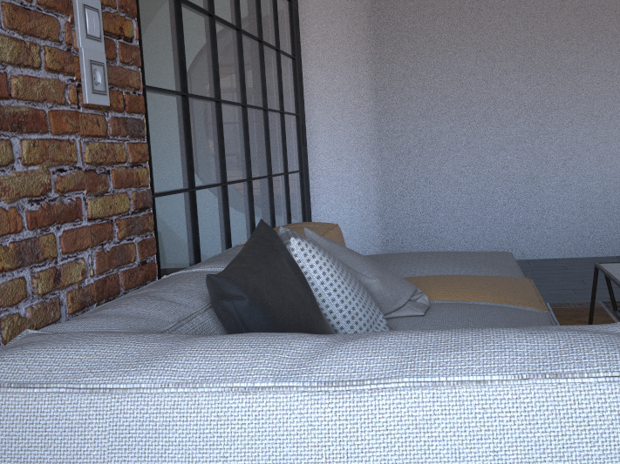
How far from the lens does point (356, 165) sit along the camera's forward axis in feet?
20.2

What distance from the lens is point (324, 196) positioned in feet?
20.5

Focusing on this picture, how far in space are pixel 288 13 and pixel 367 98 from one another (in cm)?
127

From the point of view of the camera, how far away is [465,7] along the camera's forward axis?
19.3ft

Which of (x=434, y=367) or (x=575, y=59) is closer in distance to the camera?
(x=434, y=367)

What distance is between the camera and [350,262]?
7.72 ft

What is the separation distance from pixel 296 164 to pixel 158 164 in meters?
2.37

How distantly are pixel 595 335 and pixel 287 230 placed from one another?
1.36 m

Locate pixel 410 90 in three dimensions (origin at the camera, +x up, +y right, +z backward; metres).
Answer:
(1.12, 0.79, -6.02)

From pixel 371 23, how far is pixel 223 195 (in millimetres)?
3028

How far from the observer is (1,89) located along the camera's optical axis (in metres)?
1.51

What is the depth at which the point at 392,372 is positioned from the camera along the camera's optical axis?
1.02m

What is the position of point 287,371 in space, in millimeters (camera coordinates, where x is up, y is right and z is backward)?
(-189, -30, -1054)

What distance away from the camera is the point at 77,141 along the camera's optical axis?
70.9 inches

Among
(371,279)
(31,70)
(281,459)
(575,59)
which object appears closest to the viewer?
(281,459)

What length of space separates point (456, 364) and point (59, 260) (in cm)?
102

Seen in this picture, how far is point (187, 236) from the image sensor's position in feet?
10.0

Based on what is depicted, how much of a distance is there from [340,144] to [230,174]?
8.68 feet

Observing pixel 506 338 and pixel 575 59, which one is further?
pixel 575 59

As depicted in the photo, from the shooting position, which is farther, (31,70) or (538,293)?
(538,293)

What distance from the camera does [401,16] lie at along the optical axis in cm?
597

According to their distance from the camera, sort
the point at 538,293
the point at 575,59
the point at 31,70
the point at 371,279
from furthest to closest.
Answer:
the point at 575,59, the point at 538,293, the point at 371,279, the point at 31,70

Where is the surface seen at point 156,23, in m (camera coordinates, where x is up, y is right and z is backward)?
(0.75, -0.55, -2.82)
